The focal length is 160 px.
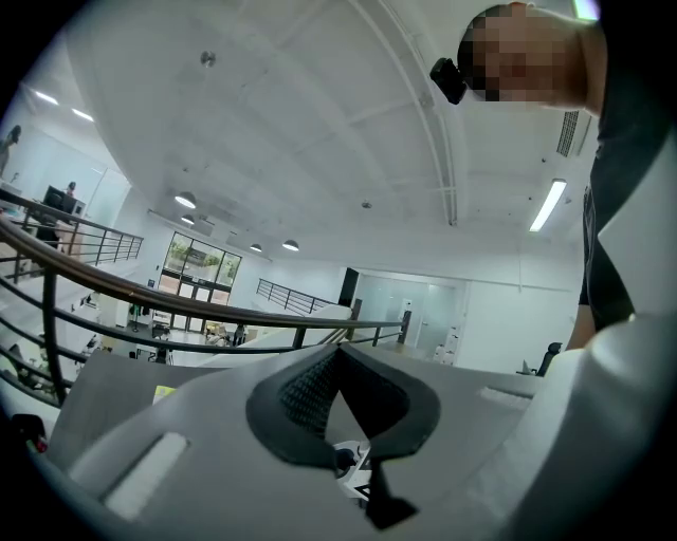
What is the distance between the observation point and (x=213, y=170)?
341.2 centimetres

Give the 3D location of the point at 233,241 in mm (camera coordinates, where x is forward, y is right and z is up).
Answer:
(6542, -4868, 1198)

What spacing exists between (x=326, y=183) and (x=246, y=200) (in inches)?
121.93

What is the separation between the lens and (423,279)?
5.24m

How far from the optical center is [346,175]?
3.24 metres

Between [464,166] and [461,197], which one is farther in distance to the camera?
[461,197]

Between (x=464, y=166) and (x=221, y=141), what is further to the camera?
(x=221, y=141)

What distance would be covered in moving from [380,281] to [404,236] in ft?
8.42

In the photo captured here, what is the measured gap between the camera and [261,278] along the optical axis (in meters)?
7.74

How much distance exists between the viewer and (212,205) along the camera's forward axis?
517.1 centimetres

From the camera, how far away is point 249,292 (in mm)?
7387

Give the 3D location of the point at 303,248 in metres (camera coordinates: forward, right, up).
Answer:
(6.413, -1.467, 0.761)

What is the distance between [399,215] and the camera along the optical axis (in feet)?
13.29

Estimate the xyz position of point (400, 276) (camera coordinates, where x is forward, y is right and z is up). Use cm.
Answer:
(567.1, 226.7, -33.2)

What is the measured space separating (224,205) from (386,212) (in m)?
5.95

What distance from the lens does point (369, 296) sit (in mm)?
6351

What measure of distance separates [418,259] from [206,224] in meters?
7.81

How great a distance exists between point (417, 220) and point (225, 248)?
7965 mm

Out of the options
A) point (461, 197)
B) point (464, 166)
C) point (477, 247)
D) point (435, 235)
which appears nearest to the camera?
point (464, 166)

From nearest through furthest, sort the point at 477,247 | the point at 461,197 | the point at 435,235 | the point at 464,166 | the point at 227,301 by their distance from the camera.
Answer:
the point at 464,166, the point at 461,197, the point at 477,247, the point at 435,235, the point at 227,301

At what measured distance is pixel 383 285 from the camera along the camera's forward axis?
616.6cm

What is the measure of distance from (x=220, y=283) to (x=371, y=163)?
8.06m
